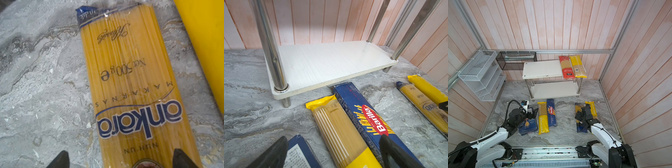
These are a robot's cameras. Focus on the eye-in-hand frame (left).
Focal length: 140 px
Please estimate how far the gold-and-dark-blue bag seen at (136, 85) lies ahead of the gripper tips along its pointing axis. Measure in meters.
0.047 m.
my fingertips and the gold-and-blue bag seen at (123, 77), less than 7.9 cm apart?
Yes.
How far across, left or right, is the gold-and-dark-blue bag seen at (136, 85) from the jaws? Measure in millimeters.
17 mm right.
